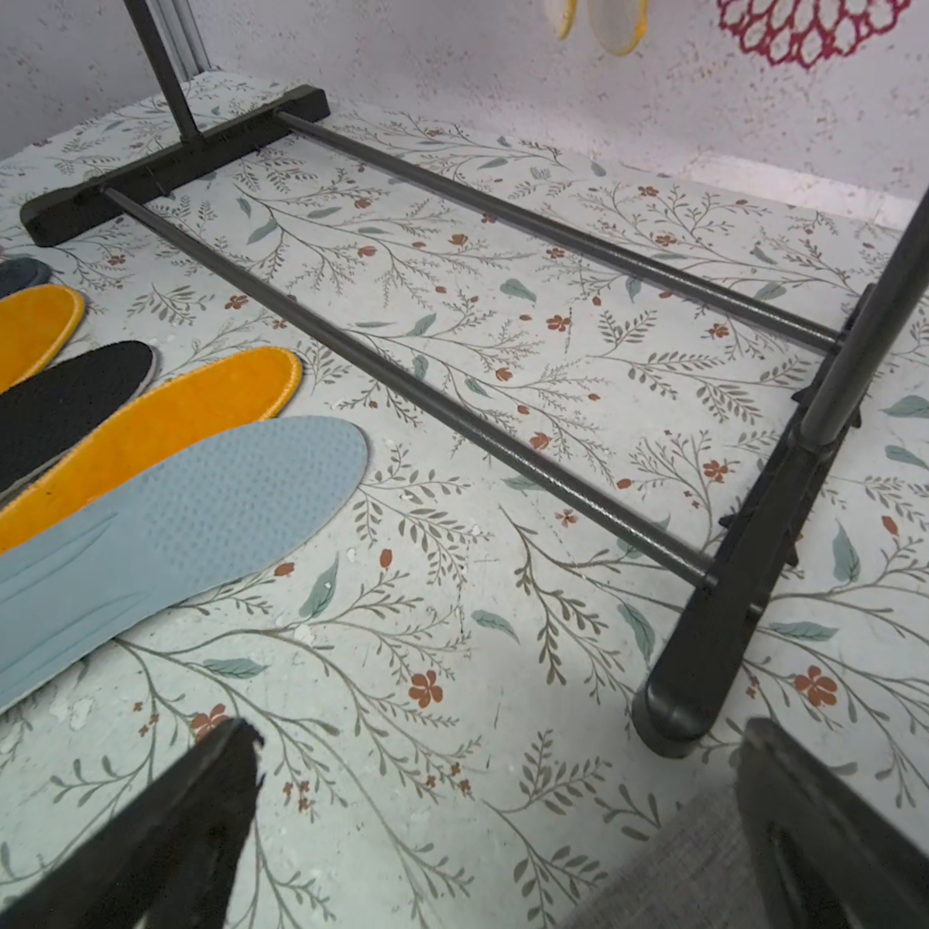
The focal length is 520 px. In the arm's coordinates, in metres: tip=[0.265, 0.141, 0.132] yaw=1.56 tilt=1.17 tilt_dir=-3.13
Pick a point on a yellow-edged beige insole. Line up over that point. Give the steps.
Yellow-edged beige insole: at (236, 392)
Where the gripper would land: (509, 842)
Gap right in the image ~ -0.171 m
Gap up in the image ~ 0.215 m
Image right, in the arm's axes = (cos(yaw), sin(yaw)) = (cos(1.56), sin(1.56)) = (0.011, 1.000)
Image up, in the arm's axes = (-sin(yaw), cos(yaw)) = (-1.000, 0.011)
Move = gap right * image right + gap up * image up = -0.171 * (0.011, 1.000) + 0.215 * (-1.000, 0.011) = (-0.217, -0.169) m
New position = tip + move = (0.265, 0.141) + (-0.217, -0.169) = (0.048, -0.028) m
Distance to move = sqrt((-0.217)**2 + (-0.169)**2) = 0.275 m
Already lined up (within 0.02 m)? 0.275 >= 0.02, so no
